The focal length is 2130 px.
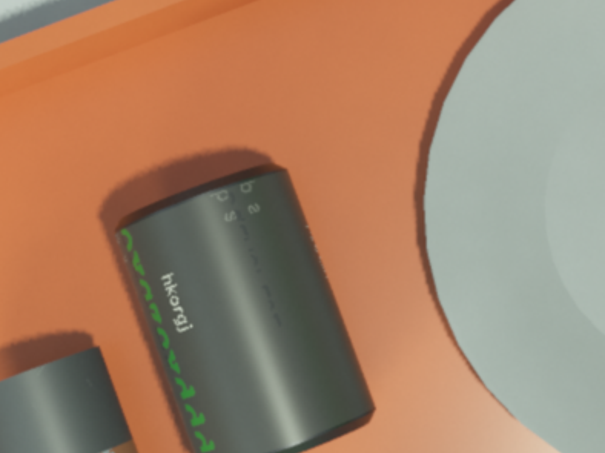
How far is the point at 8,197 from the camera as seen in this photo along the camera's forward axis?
0.90m

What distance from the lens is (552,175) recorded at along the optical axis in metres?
0.88

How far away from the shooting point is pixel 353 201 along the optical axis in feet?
2.91

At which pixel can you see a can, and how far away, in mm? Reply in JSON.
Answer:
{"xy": [244, 321], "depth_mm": 816}

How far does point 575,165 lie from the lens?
879 millimetres

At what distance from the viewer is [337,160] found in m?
0.89
